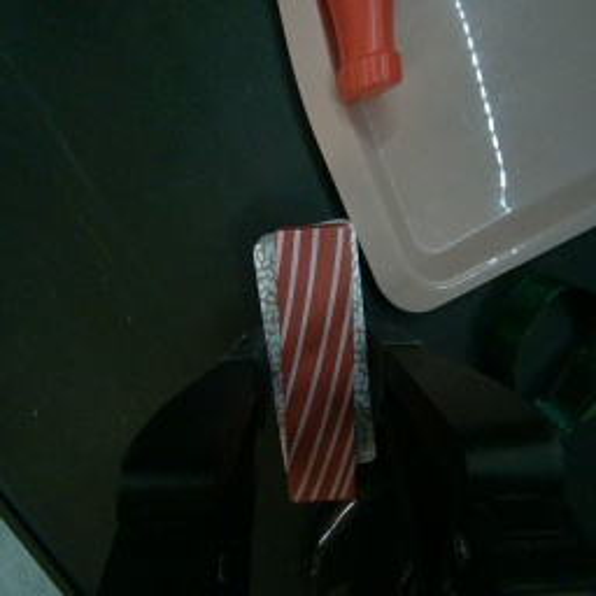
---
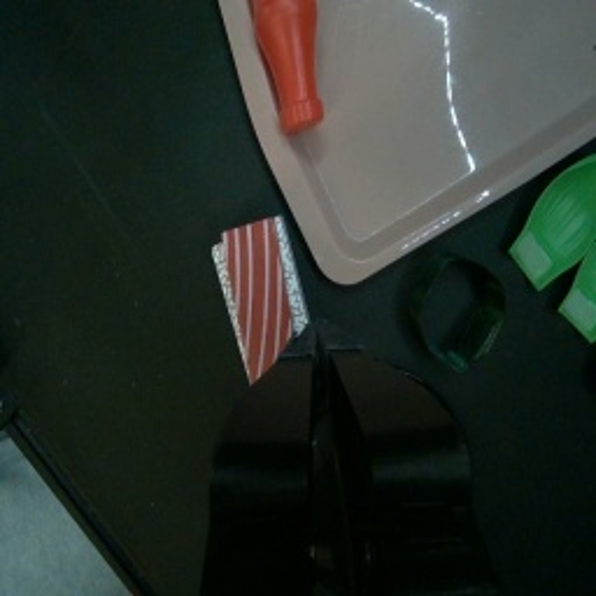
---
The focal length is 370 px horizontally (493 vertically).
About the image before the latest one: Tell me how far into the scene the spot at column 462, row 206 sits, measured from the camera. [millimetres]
143 mm
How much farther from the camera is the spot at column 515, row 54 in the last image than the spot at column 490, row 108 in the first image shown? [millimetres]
43 mm
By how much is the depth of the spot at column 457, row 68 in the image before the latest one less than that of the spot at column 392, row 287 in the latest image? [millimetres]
67 mm
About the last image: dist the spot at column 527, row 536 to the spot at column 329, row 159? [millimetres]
206 mm
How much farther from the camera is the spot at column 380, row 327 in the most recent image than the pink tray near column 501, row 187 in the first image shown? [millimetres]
63 mm
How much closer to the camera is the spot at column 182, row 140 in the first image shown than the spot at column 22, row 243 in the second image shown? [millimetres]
60 mm
